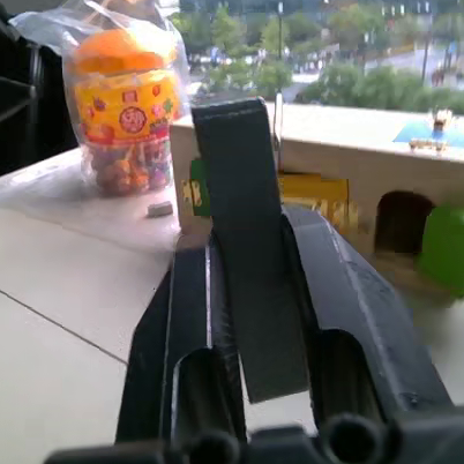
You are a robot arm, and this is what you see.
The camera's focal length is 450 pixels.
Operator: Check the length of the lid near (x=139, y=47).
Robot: approximately 5 inches
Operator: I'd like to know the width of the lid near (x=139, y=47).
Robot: approximately 2 inches
